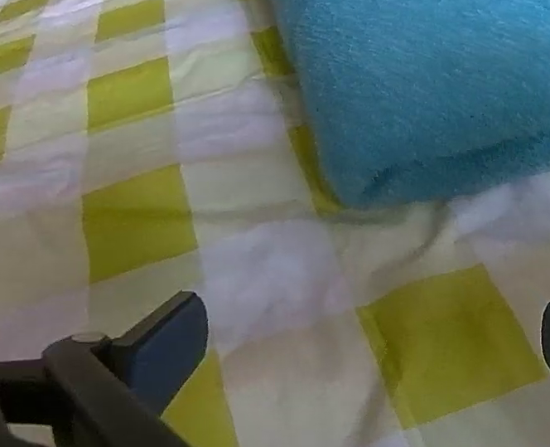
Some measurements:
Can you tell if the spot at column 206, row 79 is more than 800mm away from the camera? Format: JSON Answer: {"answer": false}
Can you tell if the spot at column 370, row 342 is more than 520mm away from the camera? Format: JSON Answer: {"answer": false}
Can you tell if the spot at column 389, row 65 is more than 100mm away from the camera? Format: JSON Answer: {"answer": true}
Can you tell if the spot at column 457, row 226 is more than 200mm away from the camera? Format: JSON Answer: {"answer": true}
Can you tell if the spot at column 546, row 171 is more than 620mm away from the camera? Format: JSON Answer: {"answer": false}
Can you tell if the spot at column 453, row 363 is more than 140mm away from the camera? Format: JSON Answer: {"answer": true}
